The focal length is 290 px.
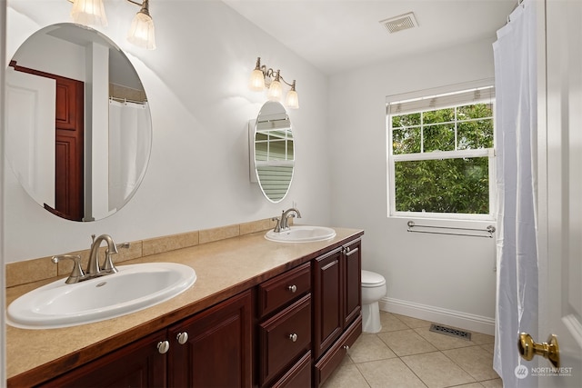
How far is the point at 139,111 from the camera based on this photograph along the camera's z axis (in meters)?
1.44

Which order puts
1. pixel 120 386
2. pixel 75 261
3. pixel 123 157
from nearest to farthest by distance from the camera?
pixel 120 386 < pixel 75 261 < pixel 123 157

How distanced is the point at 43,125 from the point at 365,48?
246cm

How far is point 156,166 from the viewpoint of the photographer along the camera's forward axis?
154 centimetres

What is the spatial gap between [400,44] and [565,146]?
2.39 m

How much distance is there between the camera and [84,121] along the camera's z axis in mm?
1241

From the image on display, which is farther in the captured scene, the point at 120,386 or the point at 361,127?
the point at 361,127

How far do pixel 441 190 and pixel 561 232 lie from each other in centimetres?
237

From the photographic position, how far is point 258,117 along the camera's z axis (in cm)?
218

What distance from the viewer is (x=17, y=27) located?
3.53 ft

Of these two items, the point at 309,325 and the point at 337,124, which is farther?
the point at 337,124

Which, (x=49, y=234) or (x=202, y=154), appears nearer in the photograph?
(x=49, y=234)

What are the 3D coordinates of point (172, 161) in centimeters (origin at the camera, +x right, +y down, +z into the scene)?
(-66, -18, 161)

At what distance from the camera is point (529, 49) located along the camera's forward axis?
4.68 ft

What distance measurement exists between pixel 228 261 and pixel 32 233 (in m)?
0.76

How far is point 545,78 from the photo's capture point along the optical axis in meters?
0.68

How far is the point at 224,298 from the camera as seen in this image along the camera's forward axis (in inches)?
40.4

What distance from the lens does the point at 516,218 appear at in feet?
5.32

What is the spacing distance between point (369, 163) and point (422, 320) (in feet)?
5.21

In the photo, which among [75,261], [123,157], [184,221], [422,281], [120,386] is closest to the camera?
[120,386]

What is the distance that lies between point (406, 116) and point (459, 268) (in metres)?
1.52

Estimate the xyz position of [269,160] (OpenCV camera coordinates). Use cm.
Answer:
(-17, -26, 227)

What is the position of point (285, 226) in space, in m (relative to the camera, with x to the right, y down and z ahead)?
(-0.04, 0.26, 2.26)
